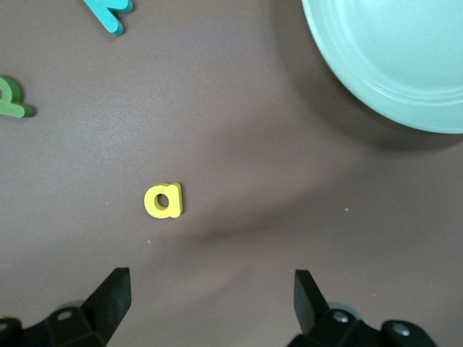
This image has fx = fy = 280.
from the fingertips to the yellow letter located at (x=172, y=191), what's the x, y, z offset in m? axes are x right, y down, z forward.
(-0.032, -0.048, 0.031)
